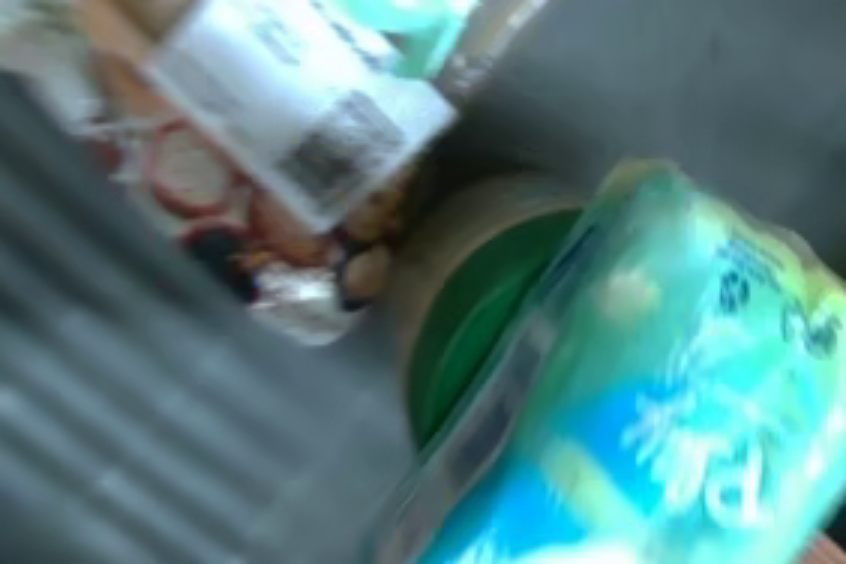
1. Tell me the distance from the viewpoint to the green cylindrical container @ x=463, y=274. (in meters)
0.172
